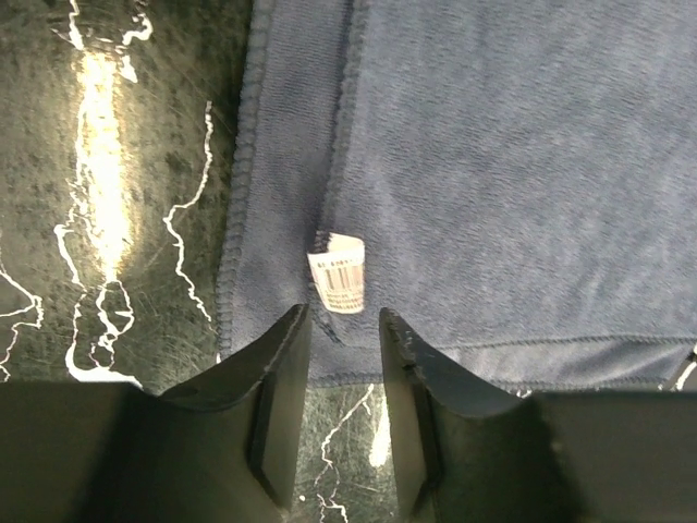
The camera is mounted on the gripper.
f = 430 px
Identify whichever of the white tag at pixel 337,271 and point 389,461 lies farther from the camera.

point 389,461

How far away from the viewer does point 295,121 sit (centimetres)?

14.0 cm

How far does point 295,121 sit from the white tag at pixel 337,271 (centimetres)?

5.2 cm

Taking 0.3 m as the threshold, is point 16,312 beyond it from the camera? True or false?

false

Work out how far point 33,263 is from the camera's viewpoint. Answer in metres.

0.139 m

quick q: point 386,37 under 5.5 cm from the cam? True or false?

false

